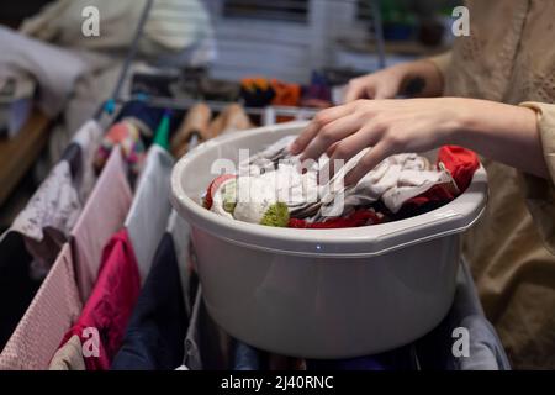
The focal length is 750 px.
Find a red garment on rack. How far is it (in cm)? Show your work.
Pixel: (110, 303)
Opposite edges: (91, 369), (126, 231)
Size in the image = √((126 - 91)² + (369 - 231)²) = 142 px
Physical size ≈ 20.3 cm
Distance = focal length × physical size / size in the image = 750 × 20.3 / 142 = 107.2 cm
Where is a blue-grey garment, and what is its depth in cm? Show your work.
Pixel: (157, 317)
Opposite edges: (146, 369), (170, 235)
Size in the image = √((170 - 146)² + (369 - 235)²) = 136 px
Physical size ≈ 18.8 cm
Distance = focal length × physical size / size in the image = 750 × 18.8 / 136 = 103.7 cm
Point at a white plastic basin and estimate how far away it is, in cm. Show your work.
Pixel: (322, 268)
Opposite edges: (194, 241), (453, 293)
Size in the image = √((453 - 194)² + (293 - 241)²) = 264 px
Physical size ≈ 31.9 cm
Distance = focal length × physical size / size in the image = 750 × 31.9 / 264 = 90.6 cm
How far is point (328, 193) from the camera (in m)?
0.952
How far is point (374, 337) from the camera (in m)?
0.930
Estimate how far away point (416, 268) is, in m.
0.905
